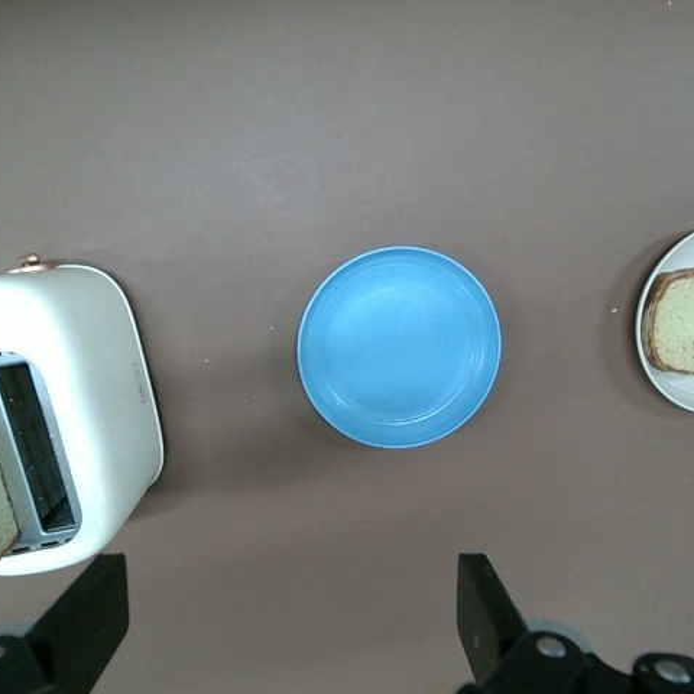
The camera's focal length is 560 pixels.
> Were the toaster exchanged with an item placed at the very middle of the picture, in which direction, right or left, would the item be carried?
Left
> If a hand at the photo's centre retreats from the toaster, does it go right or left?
Right
